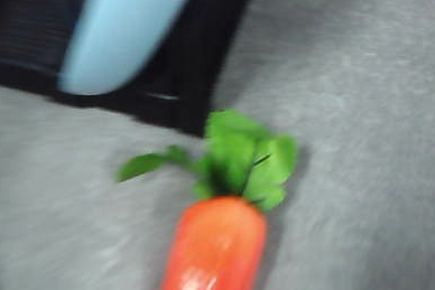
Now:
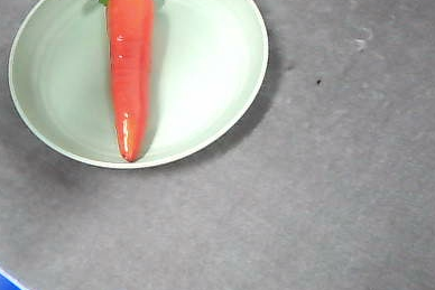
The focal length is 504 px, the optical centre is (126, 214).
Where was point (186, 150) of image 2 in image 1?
out of view
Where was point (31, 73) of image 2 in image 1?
out of view
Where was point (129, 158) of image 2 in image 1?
out of view
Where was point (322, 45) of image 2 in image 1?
[56, 270]
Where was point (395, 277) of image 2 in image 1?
out of view
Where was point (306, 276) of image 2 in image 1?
out of view
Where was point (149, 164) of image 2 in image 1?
out of view
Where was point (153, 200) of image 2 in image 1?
out of view
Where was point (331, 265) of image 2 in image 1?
out of view
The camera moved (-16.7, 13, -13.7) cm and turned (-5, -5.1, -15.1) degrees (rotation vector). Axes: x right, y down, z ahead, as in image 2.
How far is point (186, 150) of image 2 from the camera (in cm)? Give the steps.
In image 1: out of view, so can't triangulate
Depth: about 35.9 cm
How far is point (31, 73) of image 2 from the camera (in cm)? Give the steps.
In image 1: out of view, so can't triangulate
Depth: about 41.9 cm
